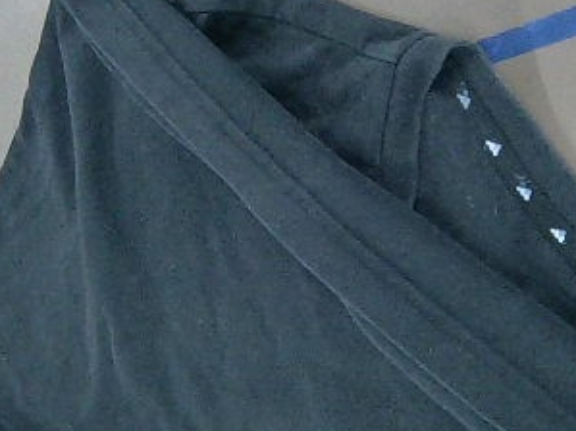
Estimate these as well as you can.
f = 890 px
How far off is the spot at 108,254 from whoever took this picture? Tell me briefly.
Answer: About 45.2cm from the camera.
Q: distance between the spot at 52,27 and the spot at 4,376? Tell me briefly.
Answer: Somewhere around 20.7cm.
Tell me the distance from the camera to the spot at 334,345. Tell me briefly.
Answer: 38.7cm.
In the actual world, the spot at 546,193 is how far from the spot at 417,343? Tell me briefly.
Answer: Estimated: 7.5cm.
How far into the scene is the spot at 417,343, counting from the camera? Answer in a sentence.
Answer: That's 34.0cm.
